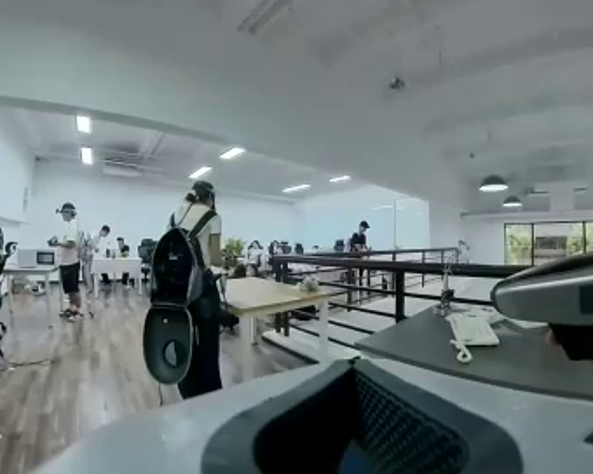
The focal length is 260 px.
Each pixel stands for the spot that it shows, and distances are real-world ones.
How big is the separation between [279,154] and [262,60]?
111.2 cm

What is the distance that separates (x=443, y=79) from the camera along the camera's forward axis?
3.168m

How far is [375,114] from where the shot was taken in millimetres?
4047

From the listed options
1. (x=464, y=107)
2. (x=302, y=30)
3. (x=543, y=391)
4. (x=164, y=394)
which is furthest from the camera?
(x=464, y=107)

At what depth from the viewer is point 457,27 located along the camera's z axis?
220.4cm

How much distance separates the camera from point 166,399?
1755 mm

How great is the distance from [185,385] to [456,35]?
172.74 inches

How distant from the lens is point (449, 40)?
2.448 metres

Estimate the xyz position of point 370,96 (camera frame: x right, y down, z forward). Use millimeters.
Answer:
(1159, -2341, 3914)

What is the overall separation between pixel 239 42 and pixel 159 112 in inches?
47.49

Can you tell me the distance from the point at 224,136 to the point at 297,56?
5.018ft

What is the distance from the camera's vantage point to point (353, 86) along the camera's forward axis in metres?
3.640

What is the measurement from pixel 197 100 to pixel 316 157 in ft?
5.172

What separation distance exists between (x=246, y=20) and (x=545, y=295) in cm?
325.5

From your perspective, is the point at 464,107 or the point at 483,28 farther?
the point at 464,107

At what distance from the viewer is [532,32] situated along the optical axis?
1.866 m

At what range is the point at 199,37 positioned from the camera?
2229 mm

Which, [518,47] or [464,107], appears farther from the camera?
[464,107]

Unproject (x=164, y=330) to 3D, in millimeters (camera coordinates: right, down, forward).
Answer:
(-826, 569, 1552)

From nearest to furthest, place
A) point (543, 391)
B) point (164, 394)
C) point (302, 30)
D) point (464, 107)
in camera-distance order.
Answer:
point (543, 391), point (164, 394), point (302, 30), point (464, 107)

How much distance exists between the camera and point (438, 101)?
12.297 feet

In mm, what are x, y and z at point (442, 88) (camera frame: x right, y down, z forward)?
(2207, -2387, 3388)
